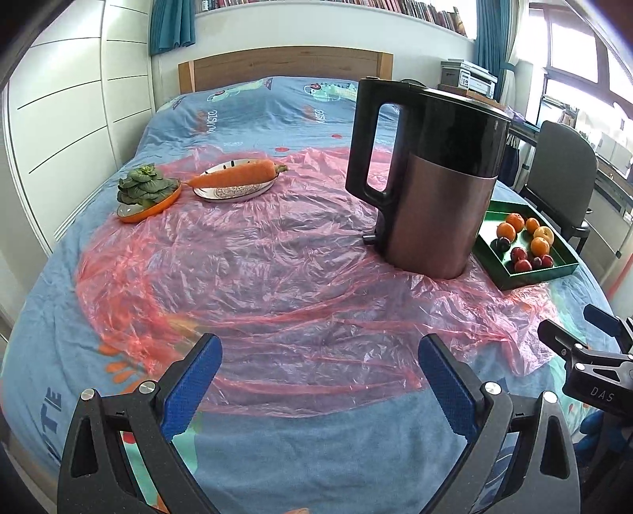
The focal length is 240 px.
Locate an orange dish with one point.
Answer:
(149, 211)

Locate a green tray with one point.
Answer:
(529, 277)

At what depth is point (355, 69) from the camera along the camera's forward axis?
1.290m

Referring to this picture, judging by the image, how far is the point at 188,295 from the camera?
271mm

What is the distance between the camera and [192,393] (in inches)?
3.00

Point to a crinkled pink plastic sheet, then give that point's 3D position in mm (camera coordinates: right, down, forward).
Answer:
[257,269], at (-77, 2, 305)

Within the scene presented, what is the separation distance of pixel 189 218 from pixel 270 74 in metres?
1.523

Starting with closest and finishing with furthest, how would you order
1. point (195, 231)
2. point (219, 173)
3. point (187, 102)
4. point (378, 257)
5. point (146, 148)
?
point (378, 257), point (195, 231), point (219, 173), point (146, 148), point (187, 102)

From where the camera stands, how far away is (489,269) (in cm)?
29.9

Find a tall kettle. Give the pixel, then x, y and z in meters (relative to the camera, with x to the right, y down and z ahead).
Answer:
(431, 173), at (0.121, -0.099, 0.223)

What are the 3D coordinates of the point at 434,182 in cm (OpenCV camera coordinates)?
(12.5, -9.1, 22.6)

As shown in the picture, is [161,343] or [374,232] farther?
[374,232]

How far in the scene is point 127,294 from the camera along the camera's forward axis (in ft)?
0.836

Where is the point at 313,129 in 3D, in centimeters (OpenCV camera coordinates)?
(-1.8, -56.4, 87.7)

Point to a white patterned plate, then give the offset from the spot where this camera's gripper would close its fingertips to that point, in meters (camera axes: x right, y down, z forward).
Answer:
(234, 193), offset (-0.163, -0.179, 0.311)

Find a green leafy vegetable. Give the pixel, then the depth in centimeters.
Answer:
[144, 186], 39.7 centimeters

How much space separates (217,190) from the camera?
447 millimetres

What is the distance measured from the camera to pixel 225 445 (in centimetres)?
15.4

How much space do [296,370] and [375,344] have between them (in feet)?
0.268

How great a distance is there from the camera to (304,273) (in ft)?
0.981

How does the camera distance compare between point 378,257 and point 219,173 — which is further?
point 219,173

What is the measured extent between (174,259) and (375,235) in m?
0.299

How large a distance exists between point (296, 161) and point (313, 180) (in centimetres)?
12.7
